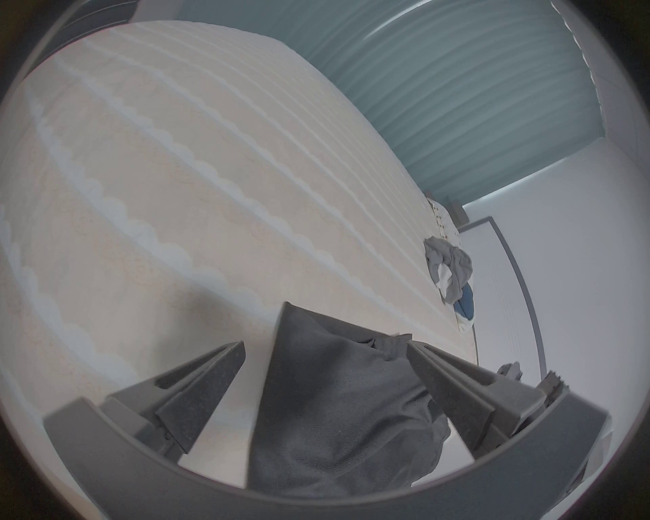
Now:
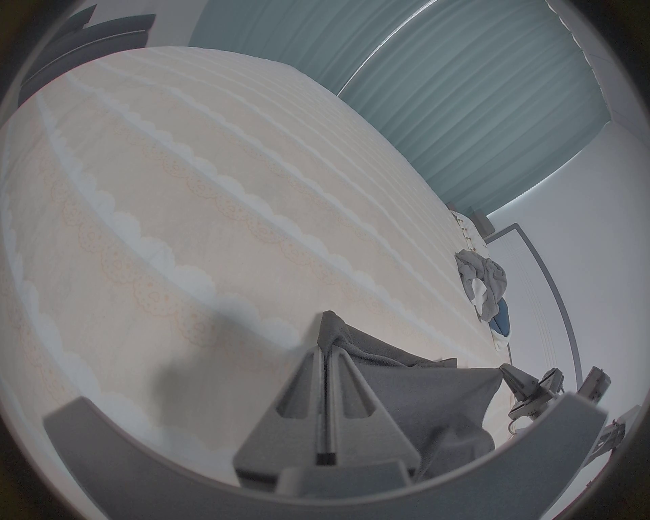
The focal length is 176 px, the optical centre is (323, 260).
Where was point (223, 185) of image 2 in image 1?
[199, 170]
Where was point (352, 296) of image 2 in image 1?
[312, 271]
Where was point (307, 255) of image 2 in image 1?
[273, 234]
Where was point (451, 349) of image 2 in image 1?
[409, 325]
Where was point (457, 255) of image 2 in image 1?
[426, 241]
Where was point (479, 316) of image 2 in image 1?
[443, 299]
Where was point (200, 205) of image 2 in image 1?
[179, 189]
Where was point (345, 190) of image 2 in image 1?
[316, 174]
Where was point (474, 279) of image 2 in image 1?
[441, 265]
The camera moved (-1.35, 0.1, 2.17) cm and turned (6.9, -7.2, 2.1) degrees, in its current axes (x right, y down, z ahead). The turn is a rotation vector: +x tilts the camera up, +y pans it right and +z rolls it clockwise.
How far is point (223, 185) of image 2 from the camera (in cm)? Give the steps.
Match in image 1: (199, 170)
Lens distortion: too large to triangulate
Depth by eye ≈ 12.0 cm
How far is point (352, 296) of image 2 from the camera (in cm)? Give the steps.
Match in image 1: (312, 271)
Lens distortion: small
Without the rotation = (312, 271) rotated by (-6.9, 7.2, -2.1) degrees = (335, 293)
Disparity in x = 335 - 352 = -17 px
Pixels from centre = 335 - 323 = 12 px
Depth = (focal length × move right - pixels from centre × move ahead) / disparity = (176 × (-1.35) - 12 × 2.17) / (-17) = (-237.6 - 26.04) / (-17) = -263.64 / (-17) = 15.5 cm
